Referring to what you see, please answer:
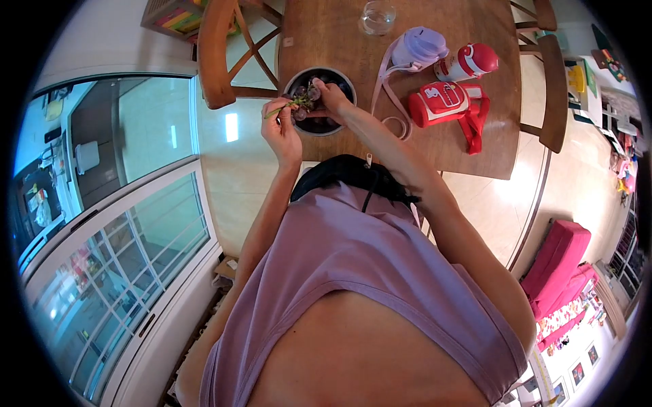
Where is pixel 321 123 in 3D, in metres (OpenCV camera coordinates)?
(-0.031, -0.211, 0.512)

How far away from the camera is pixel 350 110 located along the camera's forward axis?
0.347m

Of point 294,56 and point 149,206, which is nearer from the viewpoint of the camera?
point 294,56

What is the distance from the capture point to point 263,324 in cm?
17.6

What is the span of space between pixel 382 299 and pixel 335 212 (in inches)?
7.15

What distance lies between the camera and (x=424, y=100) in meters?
0.412

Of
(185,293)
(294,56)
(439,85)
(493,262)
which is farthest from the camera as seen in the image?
(185,293)

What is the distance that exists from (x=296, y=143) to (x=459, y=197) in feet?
4.420

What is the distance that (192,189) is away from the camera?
4.310ft

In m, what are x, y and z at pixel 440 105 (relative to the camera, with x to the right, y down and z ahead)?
(0.253, -0.235, 0.405)

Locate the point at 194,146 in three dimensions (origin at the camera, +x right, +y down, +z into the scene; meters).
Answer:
(-1.034, -0.438, 1.276)

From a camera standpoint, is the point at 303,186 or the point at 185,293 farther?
the point at 185,293

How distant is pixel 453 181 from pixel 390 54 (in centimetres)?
105.9

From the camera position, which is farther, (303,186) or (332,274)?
(303,186)

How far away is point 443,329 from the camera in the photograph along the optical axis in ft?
0.461

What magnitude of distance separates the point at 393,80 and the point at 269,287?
1.800 feet

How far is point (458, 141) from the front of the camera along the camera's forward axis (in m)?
0.525

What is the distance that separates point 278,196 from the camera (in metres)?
0.353

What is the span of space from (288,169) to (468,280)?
12.13 inches

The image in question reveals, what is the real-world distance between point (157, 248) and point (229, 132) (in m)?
2.080

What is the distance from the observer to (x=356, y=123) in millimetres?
360

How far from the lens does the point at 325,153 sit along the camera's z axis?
0.574m

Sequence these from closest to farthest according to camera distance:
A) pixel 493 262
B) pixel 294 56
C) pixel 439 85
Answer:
pixel 493 262 → pixel 439 85 → pixel 294 56
